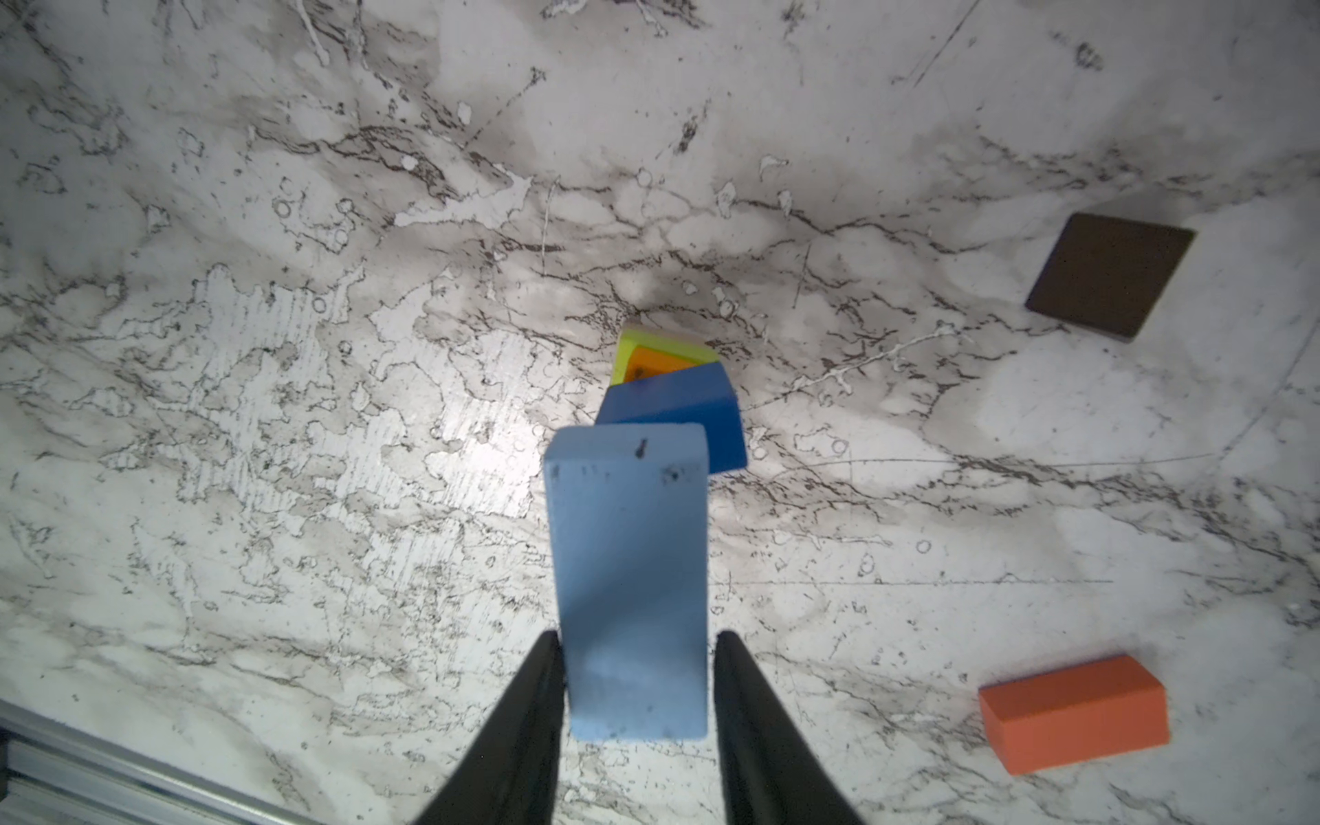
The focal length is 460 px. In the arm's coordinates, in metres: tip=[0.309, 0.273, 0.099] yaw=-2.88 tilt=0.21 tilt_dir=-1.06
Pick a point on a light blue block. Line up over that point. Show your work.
Light blue block: at (627, 558)
Where the gripper would land: (635, 660)
Gap right in the picture ≈ -0.001 m
Gap up in the picture ≈ 0.026 m
Picture right, in the arm's axes = (cos(yaw), sin(yaw)) = (cos(-2.88), sin(-2.88)) = (-0.966, -0.259)
Picture up, in the arm's axes = (-sin(yaw), cos(yaw)) = (0.259, -0.966)
Move = gap right × picture right + gap up × picture up = -0.001 × (-0.966, -0.259) + 0.026 × (0.259, -0.966) = (0.008, -0.025) m
Goal = tip + move = (0.309, 0.273) + (0.008, -0.025) = (0.317, 0.248) m
Distance to move = √(0.008² + (-0.025)²) = 0.026 m
Lined up already (within 0.02 m)? 0.026 ≥ 0.02, so no
